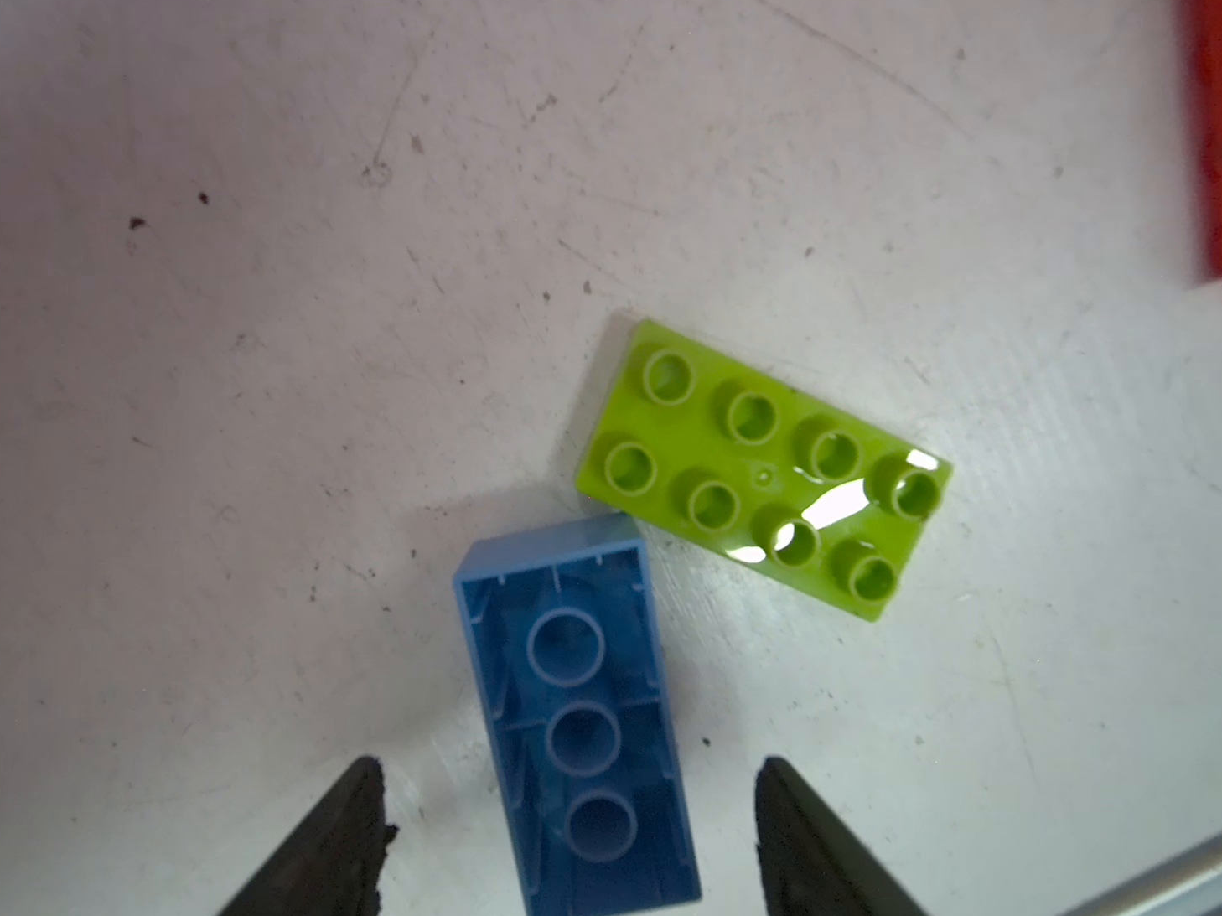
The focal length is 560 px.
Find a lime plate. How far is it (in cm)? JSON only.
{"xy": [762, 468], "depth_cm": 10.2}
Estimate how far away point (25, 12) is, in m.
0.099
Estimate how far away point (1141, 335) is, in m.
0.109
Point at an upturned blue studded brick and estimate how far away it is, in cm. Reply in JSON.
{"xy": [577, 737], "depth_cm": 10.0}
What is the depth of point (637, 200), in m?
0.105
